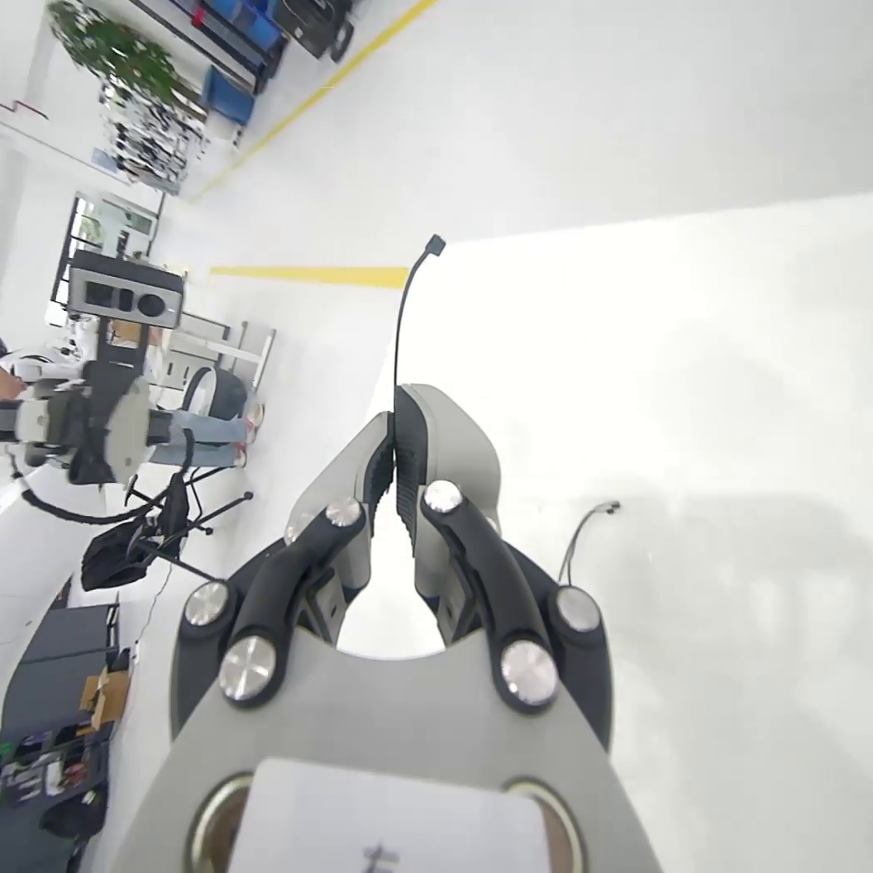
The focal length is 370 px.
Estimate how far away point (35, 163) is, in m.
5.079
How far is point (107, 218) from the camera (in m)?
5.751
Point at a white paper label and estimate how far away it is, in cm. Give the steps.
Location: (311, 817)
Edges: (244, 815), (541, 815)
Size in the image = 541 - 244 = 297 px
Physical size ≈ 3.7 cm
Depth = focal length × physical size / size in the image = 370 × 3.7 / 297 = 4.6 cm
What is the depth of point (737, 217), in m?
0.252
